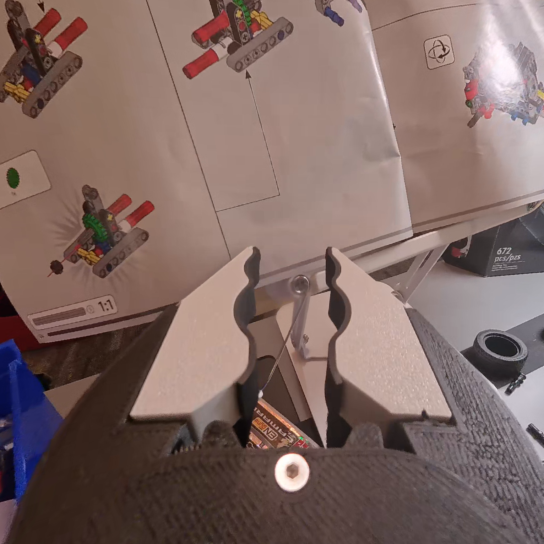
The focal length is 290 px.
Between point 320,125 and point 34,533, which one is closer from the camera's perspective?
point 34,533

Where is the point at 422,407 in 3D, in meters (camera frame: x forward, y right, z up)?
(0.062, 0.034, -0.031)

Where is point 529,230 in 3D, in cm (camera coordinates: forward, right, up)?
(33.7, 32.9, 5.3)

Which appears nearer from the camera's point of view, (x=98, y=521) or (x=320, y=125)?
(x=98, y=521)

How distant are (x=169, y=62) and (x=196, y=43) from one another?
1.5 centimetres

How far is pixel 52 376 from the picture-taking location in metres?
1.400

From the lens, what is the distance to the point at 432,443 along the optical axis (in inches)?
2.17

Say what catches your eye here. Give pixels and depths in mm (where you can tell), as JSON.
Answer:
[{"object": "open instruction booklet", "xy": [285, 157], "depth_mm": 154}, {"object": "white stand", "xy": [422, 260]}]

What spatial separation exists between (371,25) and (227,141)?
113 millimetres

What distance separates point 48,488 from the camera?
0.177 ft

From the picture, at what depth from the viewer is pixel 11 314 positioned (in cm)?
162.4

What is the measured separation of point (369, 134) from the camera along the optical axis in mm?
160

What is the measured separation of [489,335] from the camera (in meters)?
0.276

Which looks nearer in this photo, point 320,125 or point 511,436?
point 511,436

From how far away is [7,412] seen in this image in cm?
27.7

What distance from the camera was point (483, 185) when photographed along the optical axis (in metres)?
0.173

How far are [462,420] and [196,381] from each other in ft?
0.202

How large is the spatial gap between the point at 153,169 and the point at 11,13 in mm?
84
